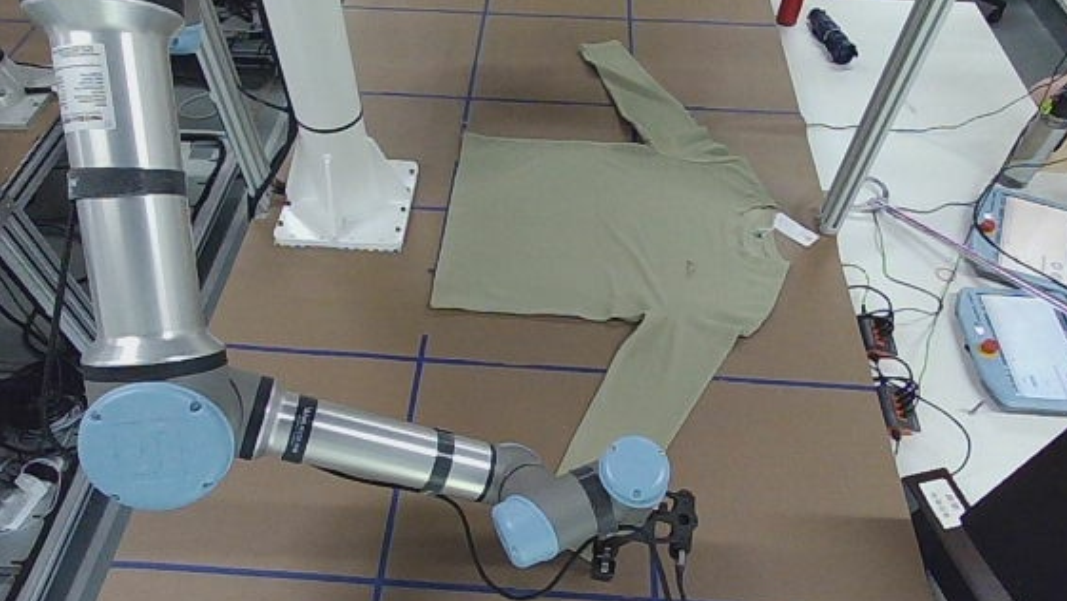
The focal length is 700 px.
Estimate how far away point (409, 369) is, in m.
1.238
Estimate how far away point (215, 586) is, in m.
1.014
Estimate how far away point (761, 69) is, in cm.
179.2
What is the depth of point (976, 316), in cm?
141.2
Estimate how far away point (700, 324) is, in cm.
129.2
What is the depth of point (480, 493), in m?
0.845
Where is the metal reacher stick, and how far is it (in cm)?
(991, 263), 150.1 cm
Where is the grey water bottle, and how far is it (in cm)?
(1047, 132), 156.6 cm
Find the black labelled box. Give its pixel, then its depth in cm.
(969, 594), 106.5 cm
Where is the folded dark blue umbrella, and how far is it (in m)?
(824, 29), 2.039 m
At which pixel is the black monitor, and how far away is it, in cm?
(1052, 531), 86.5 cm
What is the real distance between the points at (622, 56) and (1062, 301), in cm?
114.3
